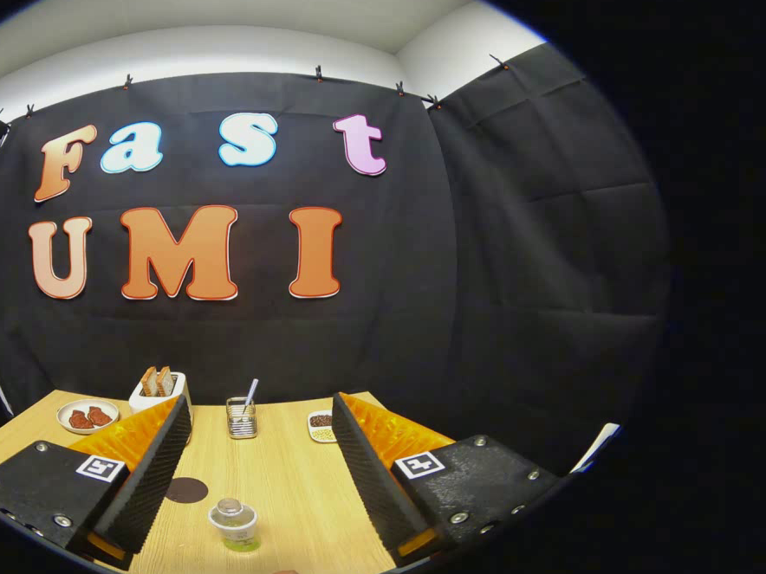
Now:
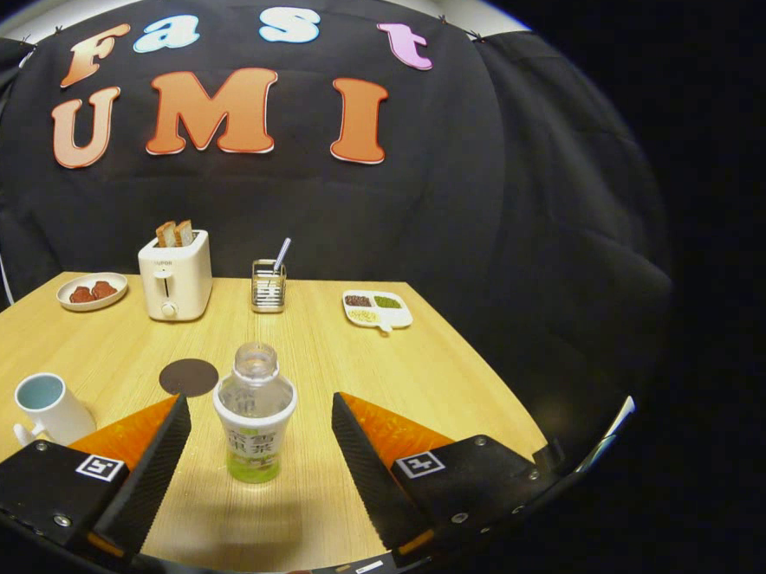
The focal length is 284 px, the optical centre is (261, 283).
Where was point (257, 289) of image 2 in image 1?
[233, 419]
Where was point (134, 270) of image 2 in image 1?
[124, 401]
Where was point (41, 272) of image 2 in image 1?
[32, 382]
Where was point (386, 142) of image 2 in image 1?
[341, 271]
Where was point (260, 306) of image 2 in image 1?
[236, 433]
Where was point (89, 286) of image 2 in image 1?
[84, 410]
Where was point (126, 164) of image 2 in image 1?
[105, 302]
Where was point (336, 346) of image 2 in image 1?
[304, 467]
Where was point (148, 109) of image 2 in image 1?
[120, 248]
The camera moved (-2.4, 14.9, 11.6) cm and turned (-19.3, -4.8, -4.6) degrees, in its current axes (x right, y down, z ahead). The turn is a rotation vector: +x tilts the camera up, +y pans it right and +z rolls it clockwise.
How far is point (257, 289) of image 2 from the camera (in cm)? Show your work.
Match in image 1: (233, 419)
Lens distortion: too large to triangulate
Depth by eye ≈ 61.6 cm
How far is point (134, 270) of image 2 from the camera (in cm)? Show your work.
Match in image 1: (124, 401)
Lens distortion: too large to triangulate
Depth by eye ≈ 82.1 cm
